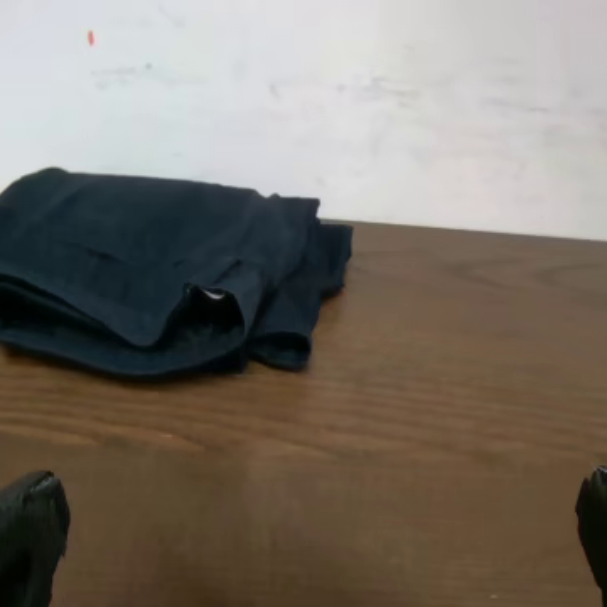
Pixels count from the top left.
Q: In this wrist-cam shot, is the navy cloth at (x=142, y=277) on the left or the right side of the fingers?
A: left
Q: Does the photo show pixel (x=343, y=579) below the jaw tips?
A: yes
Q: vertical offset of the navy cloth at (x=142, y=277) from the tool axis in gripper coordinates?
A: down by 9.2 centimetres
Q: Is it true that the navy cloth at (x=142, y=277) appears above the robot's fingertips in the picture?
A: yes
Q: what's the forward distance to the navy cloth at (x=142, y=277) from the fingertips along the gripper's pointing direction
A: 31.0 centimetres
